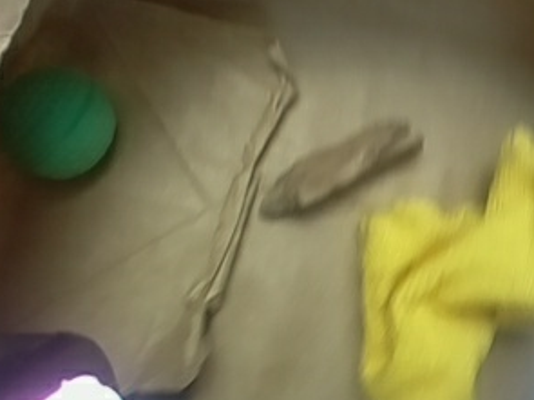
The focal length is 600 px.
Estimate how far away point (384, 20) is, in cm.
24.3
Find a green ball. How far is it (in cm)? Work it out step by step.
Pixel: (55, 114)
Opposite edges: (57, 69), (57, 178)
Apparent size = 178 - 69 = 109 px
Real size ≈ 4.1 cm
Distance from the camera = focal length * real size / apparent size = 600 * 4.1 / 109 = 22.6 cm
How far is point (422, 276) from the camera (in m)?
0.198
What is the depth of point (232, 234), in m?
0.228
